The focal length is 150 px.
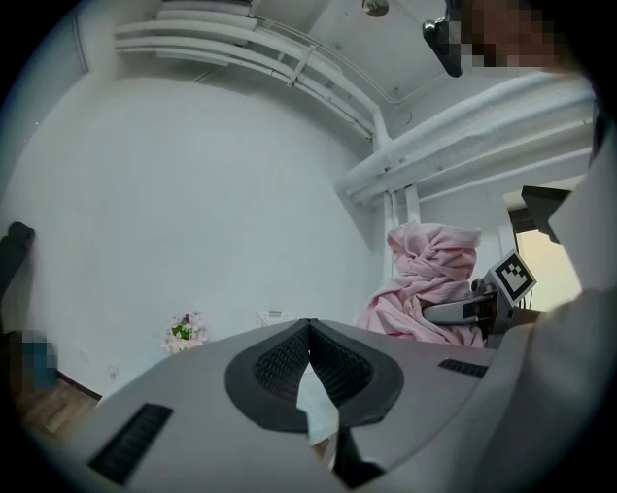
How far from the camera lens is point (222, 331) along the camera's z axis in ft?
2.200

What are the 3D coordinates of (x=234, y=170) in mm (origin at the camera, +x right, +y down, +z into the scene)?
(-466, -483, 809)

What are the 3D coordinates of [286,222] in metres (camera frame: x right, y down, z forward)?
(-0.146, -0.156, 0.941)

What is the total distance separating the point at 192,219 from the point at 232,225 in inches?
8.85

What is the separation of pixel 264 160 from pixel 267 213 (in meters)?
0.395

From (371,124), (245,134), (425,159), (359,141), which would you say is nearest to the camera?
(425,159)

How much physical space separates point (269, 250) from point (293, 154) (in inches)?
30.61

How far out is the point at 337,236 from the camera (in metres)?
1.142

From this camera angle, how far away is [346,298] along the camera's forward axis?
1.111m

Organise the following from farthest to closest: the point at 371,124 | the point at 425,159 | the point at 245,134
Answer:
the point at 371,124 > the point at 245,134 > the point at 425,159

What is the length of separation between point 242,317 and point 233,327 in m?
0.074

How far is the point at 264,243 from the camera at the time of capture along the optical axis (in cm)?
85.6

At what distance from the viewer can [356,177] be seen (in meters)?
1.019

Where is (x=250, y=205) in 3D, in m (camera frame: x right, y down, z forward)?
(-0.353, -0.251, 0.838)

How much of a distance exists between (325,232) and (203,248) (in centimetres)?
80.7

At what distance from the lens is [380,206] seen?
133.8 cm

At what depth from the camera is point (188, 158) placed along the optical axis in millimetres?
666

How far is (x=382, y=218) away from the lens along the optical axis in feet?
4.275

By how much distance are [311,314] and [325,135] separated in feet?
5.285

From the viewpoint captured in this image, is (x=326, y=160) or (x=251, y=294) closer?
(x=251, y=294)

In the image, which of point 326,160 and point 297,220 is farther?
point 326,160

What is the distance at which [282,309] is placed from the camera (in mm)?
855
